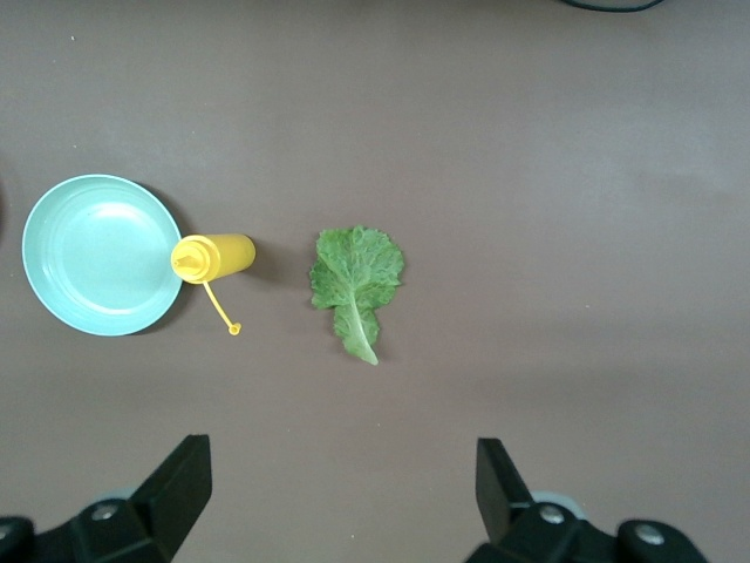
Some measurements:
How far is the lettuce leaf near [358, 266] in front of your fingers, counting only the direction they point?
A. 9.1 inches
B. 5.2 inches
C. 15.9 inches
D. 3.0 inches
C.
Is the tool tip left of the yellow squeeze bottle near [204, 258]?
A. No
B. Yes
A.
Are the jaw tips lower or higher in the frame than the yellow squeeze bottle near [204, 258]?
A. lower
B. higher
A.
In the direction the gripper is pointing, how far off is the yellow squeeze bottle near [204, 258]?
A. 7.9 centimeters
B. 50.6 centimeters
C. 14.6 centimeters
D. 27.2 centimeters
D.
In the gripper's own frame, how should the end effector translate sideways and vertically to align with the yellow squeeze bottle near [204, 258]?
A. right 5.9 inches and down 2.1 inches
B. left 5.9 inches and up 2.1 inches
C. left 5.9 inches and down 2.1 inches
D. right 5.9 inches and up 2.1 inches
B.
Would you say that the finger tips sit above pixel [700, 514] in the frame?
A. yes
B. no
A.
